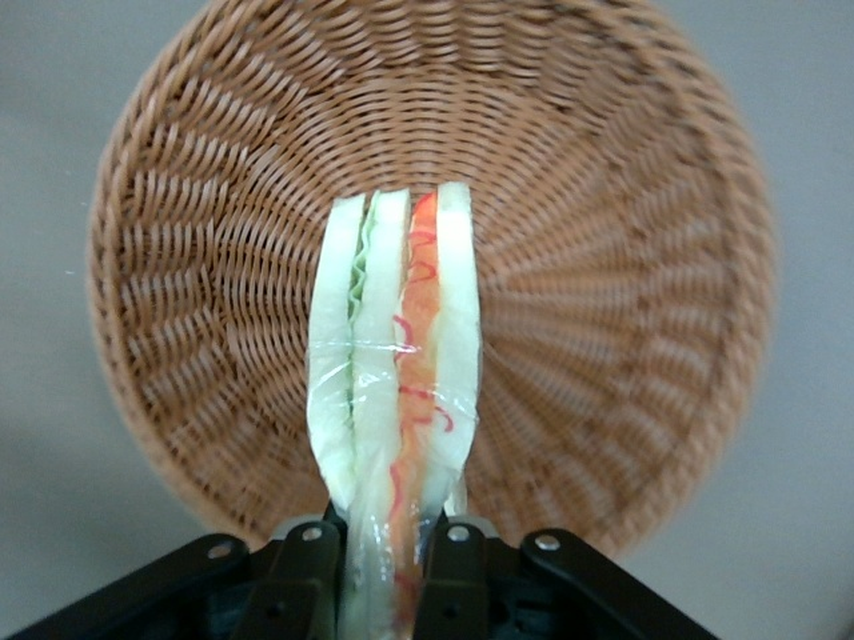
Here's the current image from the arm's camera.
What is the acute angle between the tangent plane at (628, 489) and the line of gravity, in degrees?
About 27°.
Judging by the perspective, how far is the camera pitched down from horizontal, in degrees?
About 79°.
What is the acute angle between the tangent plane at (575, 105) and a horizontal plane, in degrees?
About 58°.
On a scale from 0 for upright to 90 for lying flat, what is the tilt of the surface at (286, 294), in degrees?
About 89°.
